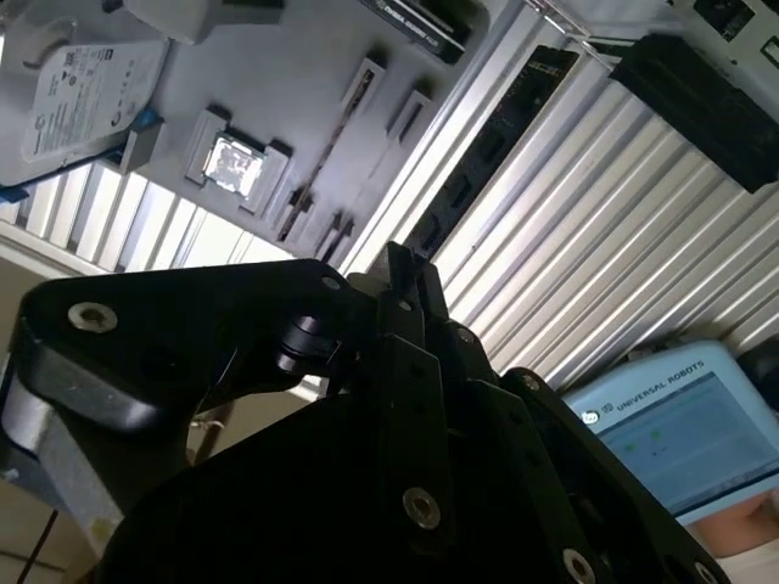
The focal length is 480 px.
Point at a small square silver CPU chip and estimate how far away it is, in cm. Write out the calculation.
Position in the image: (234, 167)
Edge pixels: (209, 153), (257, 177)
Size in pixels = √((257 - 209)² + (177 - 153)²) = 54 px
Physical size ≈ 3.6 cm
Distance from the camera = focal length · physical size / size in pixels = 480 · 3.6 / 54 = 32.0 cm
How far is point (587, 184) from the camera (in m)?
0.355
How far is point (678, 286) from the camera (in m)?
0.397
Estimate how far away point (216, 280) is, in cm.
9.1
